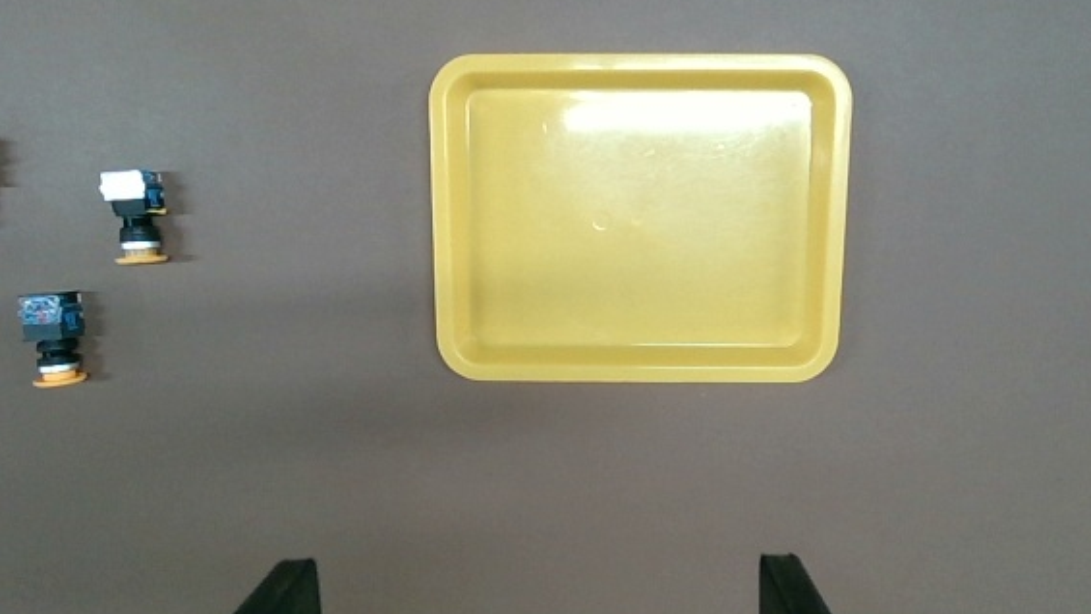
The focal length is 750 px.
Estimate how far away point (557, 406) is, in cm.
65.6
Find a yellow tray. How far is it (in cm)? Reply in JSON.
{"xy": [634, 68], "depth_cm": 58.8}
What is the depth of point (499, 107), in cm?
61.4
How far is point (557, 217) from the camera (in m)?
0.628
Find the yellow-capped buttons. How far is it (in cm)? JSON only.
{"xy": [56, 334], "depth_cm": 62.8}
